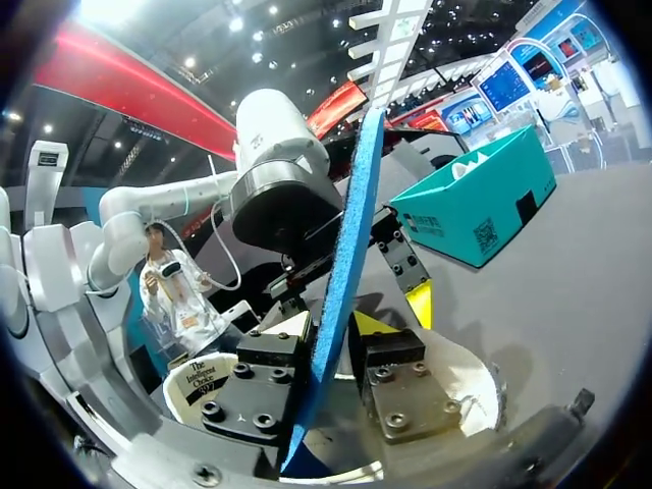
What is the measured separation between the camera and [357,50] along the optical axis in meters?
4.22

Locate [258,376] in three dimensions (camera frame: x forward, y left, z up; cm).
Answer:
(6.3, 2.6, -5.1)

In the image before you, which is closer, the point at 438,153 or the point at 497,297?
the point at 497,297

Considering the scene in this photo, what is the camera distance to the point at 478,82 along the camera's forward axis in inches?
166.75

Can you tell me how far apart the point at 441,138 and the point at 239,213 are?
3030 millimetres

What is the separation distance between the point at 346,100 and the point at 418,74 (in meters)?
2.85

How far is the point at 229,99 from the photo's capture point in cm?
428.2

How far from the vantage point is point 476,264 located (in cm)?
28.5

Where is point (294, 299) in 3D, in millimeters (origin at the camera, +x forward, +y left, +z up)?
(189, 32, -58)

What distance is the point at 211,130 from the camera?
4595 mm

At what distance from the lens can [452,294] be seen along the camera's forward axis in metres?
0.28

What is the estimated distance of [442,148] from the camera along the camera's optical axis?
2.40m

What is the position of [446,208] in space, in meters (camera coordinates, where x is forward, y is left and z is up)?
(0.294, -0.176, 0.040)

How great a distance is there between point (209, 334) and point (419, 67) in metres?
8.28

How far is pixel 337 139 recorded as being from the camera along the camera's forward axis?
8.072ft

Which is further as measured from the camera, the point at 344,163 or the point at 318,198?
the point at 344,163

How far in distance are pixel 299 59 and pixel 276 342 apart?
6087 mm

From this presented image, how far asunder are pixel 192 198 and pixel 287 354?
1.959 feet

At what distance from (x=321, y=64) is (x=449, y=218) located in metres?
6.16

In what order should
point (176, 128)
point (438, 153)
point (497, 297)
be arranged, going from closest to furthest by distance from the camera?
point (497, 297) → point (438, 153) → point (176, 128)

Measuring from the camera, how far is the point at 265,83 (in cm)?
434.9

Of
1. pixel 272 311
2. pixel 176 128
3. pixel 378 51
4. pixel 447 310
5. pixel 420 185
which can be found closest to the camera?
pixel 447 310

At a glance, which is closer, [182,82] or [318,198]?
[318,198]
